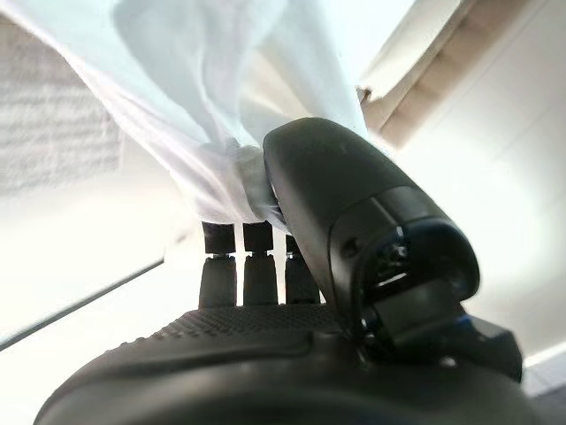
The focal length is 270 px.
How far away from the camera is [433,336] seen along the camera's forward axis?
4.7 cm

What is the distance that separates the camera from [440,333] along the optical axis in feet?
0.153

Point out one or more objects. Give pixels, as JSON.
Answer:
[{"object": "white cloth", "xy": [204, 115]}]

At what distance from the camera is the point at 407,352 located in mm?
47
